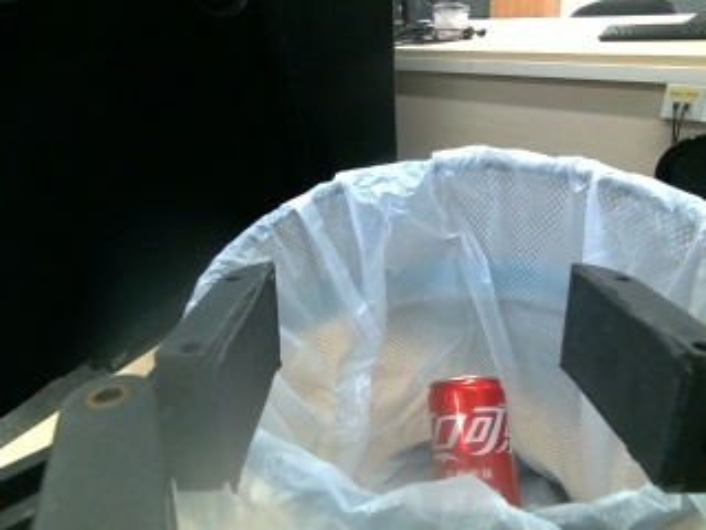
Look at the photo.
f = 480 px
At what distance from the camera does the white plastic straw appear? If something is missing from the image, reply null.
null
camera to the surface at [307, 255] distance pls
Approximately 28.6 cm.
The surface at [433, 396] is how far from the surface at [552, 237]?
I'd say 14.9 cm.
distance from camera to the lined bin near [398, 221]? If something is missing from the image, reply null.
Somewhere near 29.5 cm.
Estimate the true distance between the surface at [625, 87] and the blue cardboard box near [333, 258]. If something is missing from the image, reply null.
null
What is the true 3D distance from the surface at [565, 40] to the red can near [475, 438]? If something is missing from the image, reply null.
Roughly 144.7 cm in a straight line.
